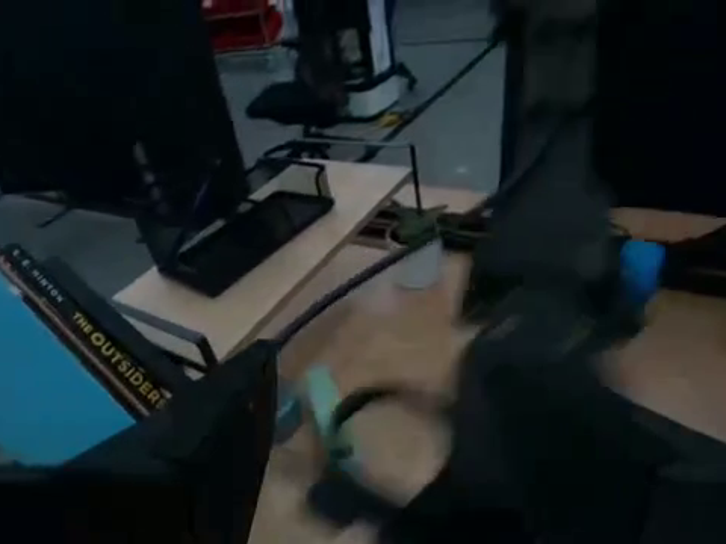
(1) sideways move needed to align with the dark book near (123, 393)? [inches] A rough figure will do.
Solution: 7 in left
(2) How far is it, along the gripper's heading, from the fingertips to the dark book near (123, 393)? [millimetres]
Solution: 220 mm
